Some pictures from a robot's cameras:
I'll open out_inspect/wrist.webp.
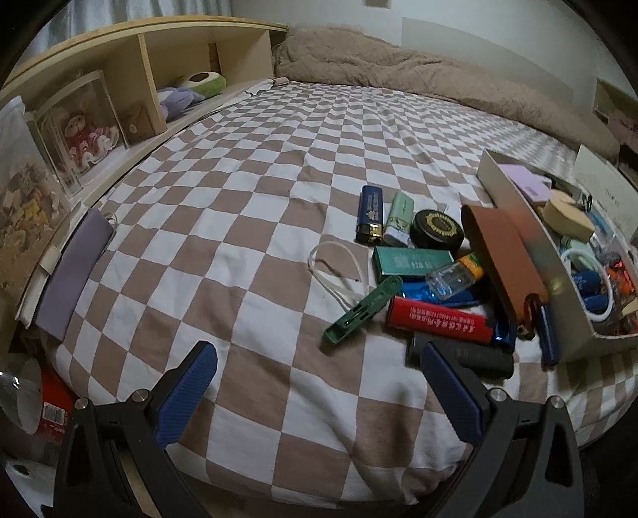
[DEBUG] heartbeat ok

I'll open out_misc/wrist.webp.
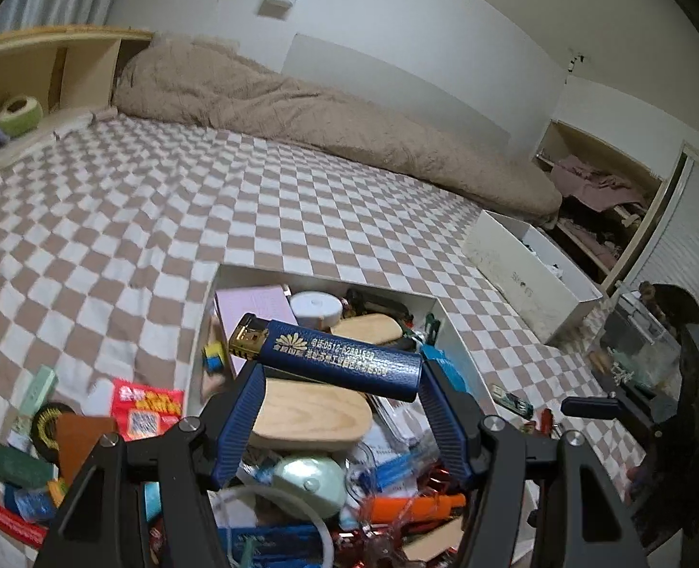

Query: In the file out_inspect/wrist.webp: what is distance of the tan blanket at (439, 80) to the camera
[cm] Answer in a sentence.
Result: That's 67 centimeters.
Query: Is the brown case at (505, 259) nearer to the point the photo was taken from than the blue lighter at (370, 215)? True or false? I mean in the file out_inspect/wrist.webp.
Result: true
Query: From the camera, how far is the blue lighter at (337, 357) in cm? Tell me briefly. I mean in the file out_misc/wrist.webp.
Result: Roughly 11 centimeters from the viewpoint.
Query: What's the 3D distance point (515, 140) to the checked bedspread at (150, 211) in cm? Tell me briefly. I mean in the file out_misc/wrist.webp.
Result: Close to 167 centimeters.
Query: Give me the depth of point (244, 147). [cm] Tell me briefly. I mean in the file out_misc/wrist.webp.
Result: Maybe 69 centimeters.
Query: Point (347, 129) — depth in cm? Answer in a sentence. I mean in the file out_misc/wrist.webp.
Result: I'd say 89 centimeters.
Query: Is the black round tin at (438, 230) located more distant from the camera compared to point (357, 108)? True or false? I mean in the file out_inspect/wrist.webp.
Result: false
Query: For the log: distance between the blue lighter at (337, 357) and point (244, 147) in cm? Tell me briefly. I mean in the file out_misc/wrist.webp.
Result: 75 centimeters
